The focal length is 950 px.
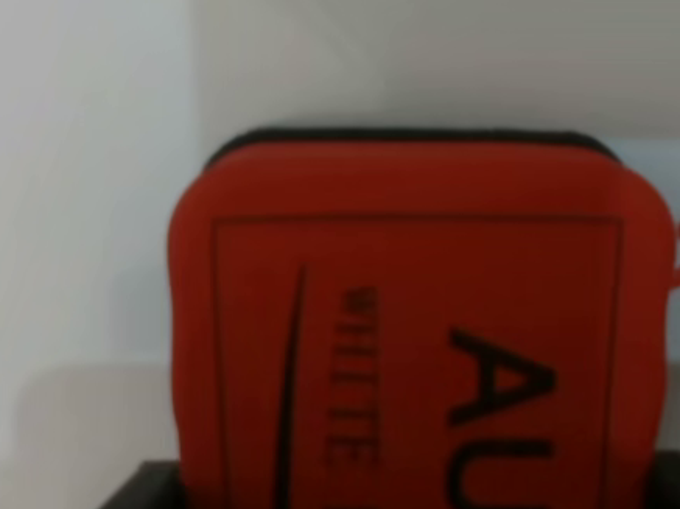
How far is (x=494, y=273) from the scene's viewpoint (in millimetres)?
105

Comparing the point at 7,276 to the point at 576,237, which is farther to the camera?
the point at 7,276

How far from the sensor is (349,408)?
0.109 meters

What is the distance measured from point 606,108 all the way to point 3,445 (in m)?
0.103

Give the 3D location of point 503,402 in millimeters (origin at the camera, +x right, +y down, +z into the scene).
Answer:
(19, 17, 108)

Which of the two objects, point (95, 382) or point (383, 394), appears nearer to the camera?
point (383, 394)

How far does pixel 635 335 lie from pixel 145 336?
72mm

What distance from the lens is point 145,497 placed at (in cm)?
10.5

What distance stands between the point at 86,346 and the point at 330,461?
51 mm

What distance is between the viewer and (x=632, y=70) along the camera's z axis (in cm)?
12.4

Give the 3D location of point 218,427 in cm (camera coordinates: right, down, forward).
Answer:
(-1.4, 2.0, 11.0)

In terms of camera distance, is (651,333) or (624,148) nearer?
(651,333)

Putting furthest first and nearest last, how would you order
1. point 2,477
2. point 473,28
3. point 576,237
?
point 2,477, point 473,28, point 576,237

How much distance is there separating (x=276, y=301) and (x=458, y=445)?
27 mm

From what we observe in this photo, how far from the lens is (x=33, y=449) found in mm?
150

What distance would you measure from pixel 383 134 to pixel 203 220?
3.4cm

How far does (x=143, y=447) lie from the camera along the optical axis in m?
0.148

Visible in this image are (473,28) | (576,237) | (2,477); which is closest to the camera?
(576,237)

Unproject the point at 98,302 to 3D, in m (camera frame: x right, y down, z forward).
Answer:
(-0.035, 0.007, 0.141)

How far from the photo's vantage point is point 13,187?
13.8 centimetres

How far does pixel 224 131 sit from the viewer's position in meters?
0.132

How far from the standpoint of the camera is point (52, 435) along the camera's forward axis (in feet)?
0.488
